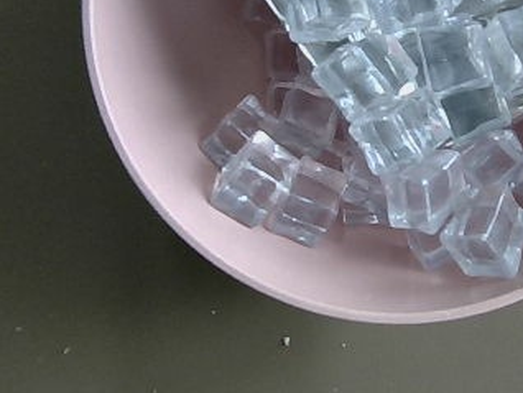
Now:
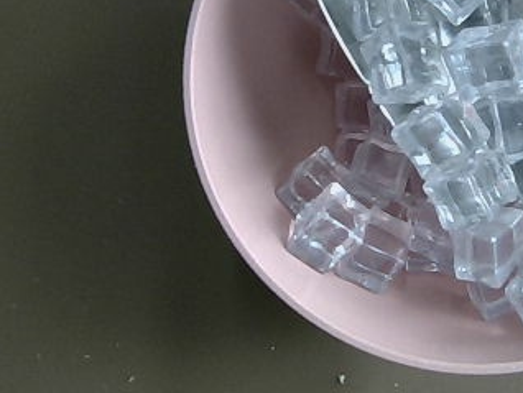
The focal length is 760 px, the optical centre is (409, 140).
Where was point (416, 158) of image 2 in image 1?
[341, 100]
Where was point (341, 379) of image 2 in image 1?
[286, 341]
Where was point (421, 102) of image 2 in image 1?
[345, 40]
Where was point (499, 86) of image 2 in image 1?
[423, 17]
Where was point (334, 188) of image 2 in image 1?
[258, 136]
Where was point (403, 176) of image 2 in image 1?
[333, 123]
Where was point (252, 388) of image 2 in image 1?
[194, 354]
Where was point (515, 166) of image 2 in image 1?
[446, 104]
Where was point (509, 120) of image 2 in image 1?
[435, 54]
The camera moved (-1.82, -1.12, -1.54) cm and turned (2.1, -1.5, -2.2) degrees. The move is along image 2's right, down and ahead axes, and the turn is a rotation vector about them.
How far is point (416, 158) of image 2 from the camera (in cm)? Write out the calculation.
Match in image 1: (341, 100)
Lens distortion: small
With the camera's turn undone = (341, 100) rotated by (-2.1, 1.5, 2.2) degrees = (362, 126)
Disparity in x = 362 - 416 = -54 px
Pixels from centre = 362 - 409 = -47 px
Depth = (focal length * move right - pixels from centre * move ahead) / disparity = (760 * (-1.82) - (-47) * (-1.54)) / (-54) = (-1383.2 - 72.38) / (-54) = -1455.58 / (-54) = 27.0 cm
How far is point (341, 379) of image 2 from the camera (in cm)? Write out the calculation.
Match in image 1: (286, 341)
Lens distortion: small
With the camera's turn undone = (286, 341) rotated by (-2.1, 1.5, 2.2) degrees = (297, 366)
Disparity in x = 297 - 341 = -44 px
Pixels from centre = 297 - 409 = -112 px
Depth = (focal length * move right - pixels from centre * move ahead) / disparity = (760 * (-1.82) - (-112) * (-1.54)) / (-44) = (-1383.2 - 172.48) / (-44) = -1555.68 / (-44) = 35.4 cm
